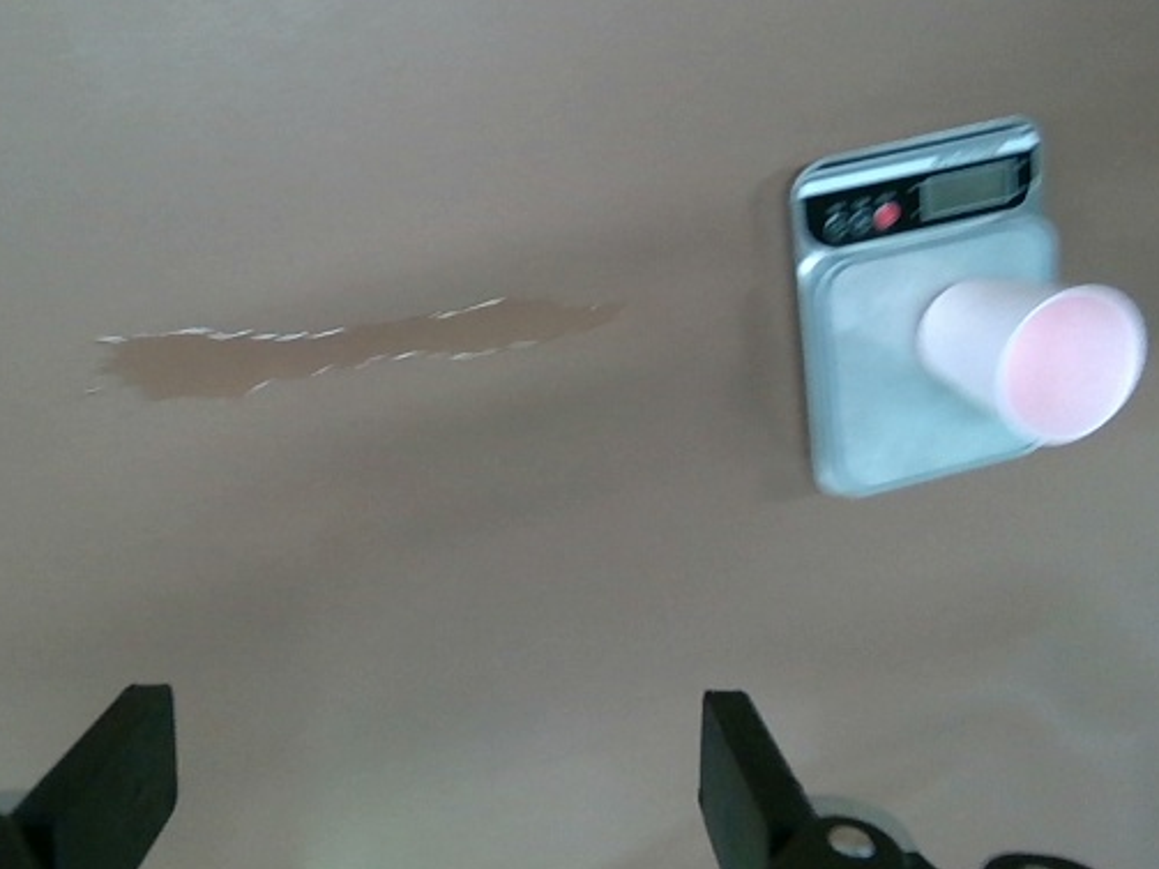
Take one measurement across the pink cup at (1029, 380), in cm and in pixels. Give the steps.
True size ≈ 7.4 cm
Edge pixels: (1026, 435), (1036, 283)
Apparent size = √((1036 - 1026)² + (435 - 283)²) = 152 px
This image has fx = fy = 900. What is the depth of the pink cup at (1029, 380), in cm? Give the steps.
Distance from the camera = focal length × true size / apparent size = 900 × 7.4 / 152 = 43.8 cm
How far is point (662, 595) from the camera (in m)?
0.566
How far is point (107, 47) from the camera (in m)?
0.429
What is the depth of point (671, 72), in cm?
47.2
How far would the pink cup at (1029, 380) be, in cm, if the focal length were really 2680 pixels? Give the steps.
Distance from the camera = focal length × true size / apparent size = 2680 × 7.4 / 152 = 130.5 cm
